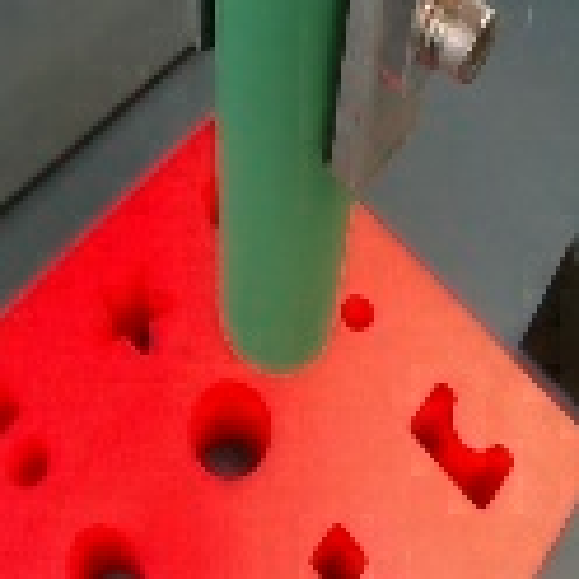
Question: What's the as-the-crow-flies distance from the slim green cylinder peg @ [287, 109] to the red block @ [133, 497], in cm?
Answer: From the slim green cylinder peg @ [287, 109] to the red block @ [133, 497] it is 20.9 cm.

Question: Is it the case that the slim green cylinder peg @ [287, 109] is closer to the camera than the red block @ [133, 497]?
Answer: Yes

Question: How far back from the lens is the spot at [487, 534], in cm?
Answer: The spot at [487, 534] appears at a camera distance of 31.4 cm.

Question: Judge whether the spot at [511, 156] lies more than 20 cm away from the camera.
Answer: Yes

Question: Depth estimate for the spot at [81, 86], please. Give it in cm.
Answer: The spot at [81, 86] appears at a camera distance of 43.5 cm.

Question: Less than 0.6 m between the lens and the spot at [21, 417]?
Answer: Yes

